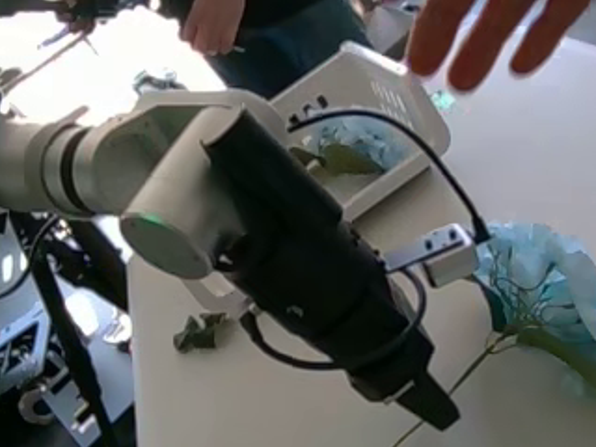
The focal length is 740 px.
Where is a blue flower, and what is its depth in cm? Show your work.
Location: (520, 278)
Endpoints: (547, 330), (579, 244)
Apparent size = √((579 − 547)² + (330 − 244)²) = 92 px
Real size ≈ 7.0 cm
Depth = focal length × real size ÷ apparent size = 740 × 7.0 ÷ 92 = 56.3 cm
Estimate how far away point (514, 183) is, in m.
0.808
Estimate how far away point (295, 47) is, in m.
1.470
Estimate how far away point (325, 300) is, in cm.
49.4
